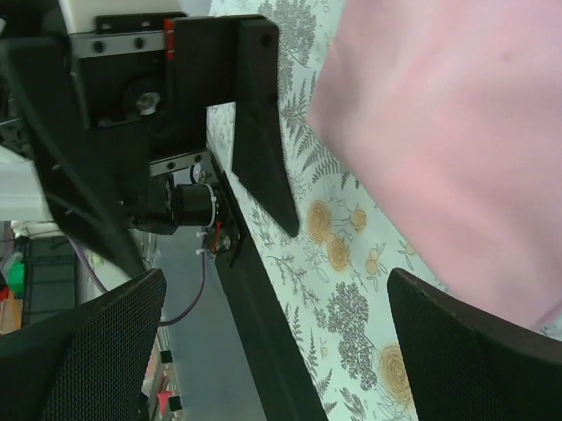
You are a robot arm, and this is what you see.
[request] Depth of the point at (389, 116) from the viewer (mm)? A rough figure will do. Number only.
[reply] 263
[request] depth of the point at (176, 219)
Use mm. A rough figure will do. Number only.
[reply] 545
[request] How far is the point at (426, 344) from me, looking through this camera (mm)? A rough figure will do. Number only.
[reply] 109
